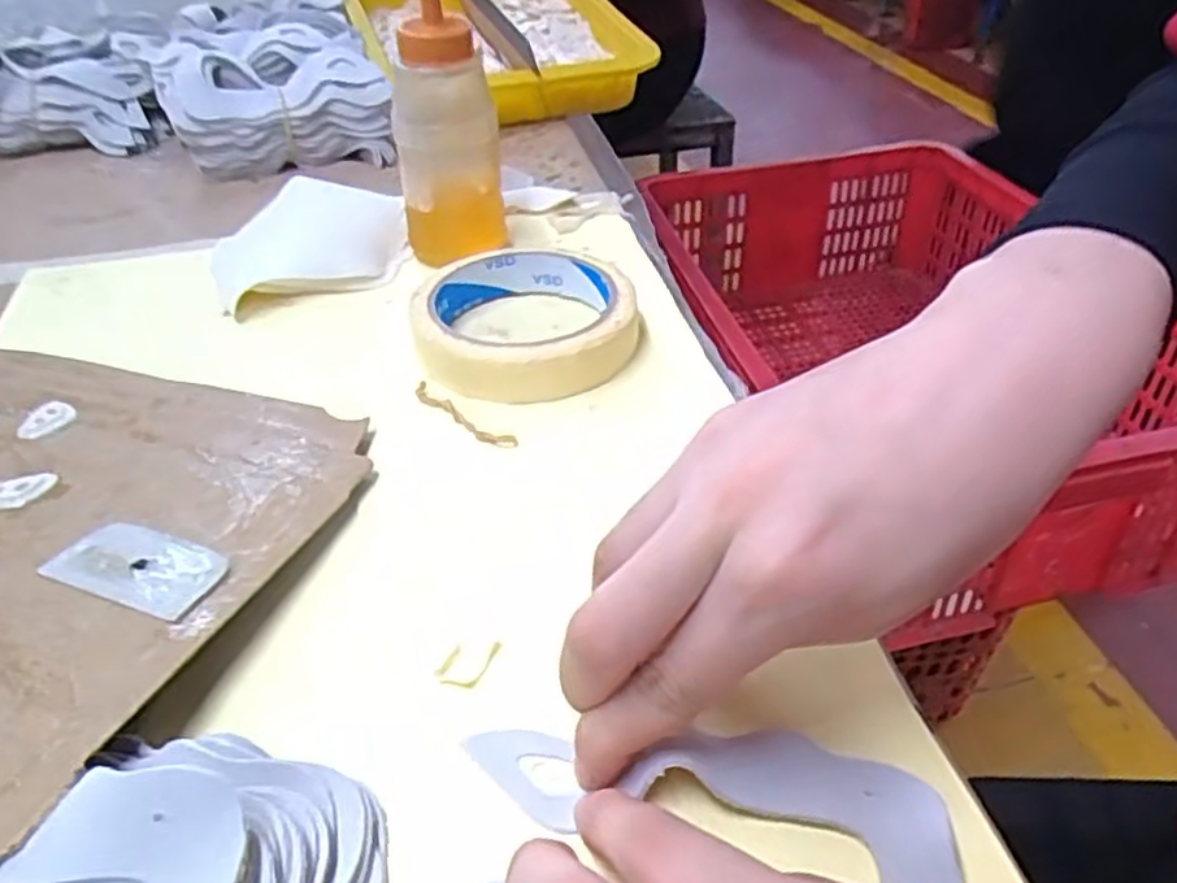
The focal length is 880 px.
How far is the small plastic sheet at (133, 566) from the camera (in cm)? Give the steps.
Endpoints: (38, 572), (229, 564)
Actual size ≈ 5.8 cm
Size in pixels = sqrt((229 - 38)^2 + (572 - 564)^2) = 191 px
Depth = focal length * actual size / size in pixels = 880 * 5.8 / 191 = 26.7 cm
